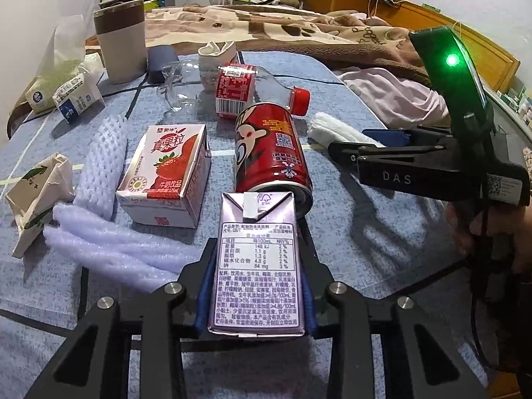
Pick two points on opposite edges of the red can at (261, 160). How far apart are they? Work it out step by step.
Real span: about 4.5 cm
Opposite edges: (235, 161), (305, 160)
Apparent span = sqrt((305 - 235)^2 + (161 - 160)^2) = 70 px
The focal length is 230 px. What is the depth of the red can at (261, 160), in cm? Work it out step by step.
Depth = focal length * real span / apparent span = 230 * 4.5 / 70 = 14.8 cm
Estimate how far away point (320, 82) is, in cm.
31.6
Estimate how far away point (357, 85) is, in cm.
53.4
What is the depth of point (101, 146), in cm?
15.7
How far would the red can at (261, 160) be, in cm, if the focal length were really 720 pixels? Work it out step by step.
Depth = focal length * real span / apparent span = 720 * 4.5 / 70 = 46.3 cm
